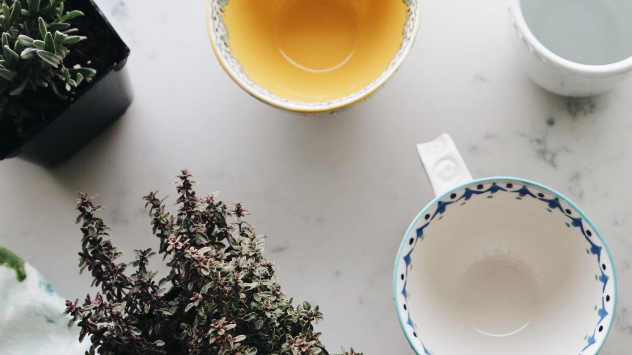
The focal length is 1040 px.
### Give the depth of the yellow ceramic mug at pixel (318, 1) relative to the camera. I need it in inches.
roughly 19.9 inches

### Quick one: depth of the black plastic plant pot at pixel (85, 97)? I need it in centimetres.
roughly 45.1 centimetres

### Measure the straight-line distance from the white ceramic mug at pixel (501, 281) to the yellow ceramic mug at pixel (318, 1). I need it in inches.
roughly 6.4 inches

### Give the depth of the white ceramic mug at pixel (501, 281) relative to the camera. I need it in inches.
roughly 19.8 inches

